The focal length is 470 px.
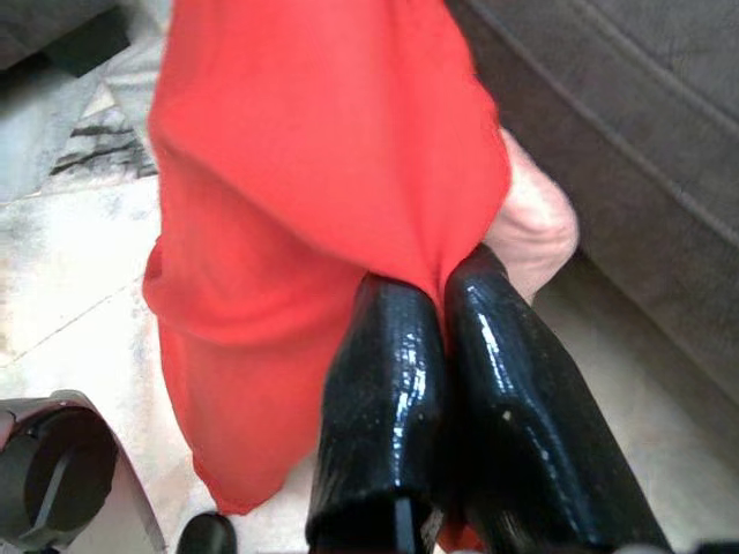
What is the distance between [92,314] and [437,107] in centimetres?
69.5

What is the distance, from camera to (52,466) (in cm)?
28.1

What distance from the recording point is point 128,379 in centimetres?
61.7

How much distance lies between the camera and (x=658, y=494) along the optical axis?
48.7 cm

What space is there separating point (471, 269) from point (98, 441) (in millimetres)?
331

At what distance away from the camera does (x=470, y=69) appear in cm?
12.0

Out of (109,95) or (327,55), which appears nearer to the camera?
(327,55)

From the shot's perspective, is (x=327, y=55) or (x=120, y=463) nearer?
(x=327, y=55)

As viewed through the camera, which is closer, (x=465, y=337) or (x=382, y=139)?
(x=465, y=337)

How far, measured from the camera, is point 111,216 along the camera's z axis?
0.71 meters

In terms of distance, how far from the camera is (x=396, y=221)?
0.08 m

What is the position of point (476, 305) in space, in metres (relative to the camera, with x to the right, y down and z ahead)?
(0.015, 0.004, 0.065)

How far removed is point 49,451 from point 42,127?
0.75 meters

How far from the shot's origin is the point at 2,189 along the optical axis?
0.78m

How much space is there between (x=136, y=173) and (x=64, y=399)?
50.6 centimetres

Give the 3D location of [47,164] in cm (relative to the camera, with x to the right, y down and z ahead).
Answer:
(-53.8, -18.2, 77.8)

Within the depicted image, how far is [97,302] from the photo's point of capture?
0.66 m
